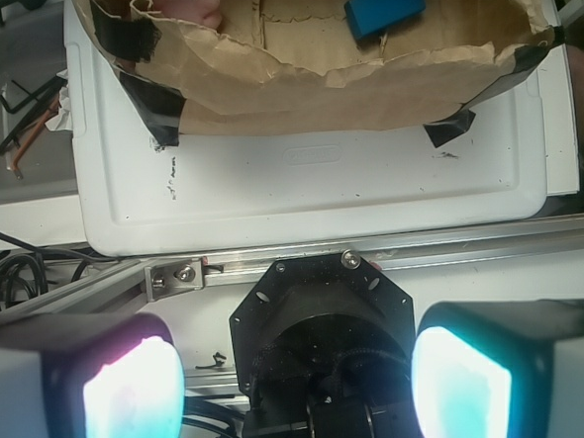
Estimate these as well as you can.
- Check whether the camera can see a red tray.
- no
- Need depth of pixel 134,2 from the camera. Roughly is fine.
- 15 cm
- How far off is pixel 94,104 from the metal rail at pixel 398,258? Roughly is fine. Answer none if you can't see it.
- 30 cm
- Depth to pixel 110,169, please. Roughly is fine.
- 29 cm
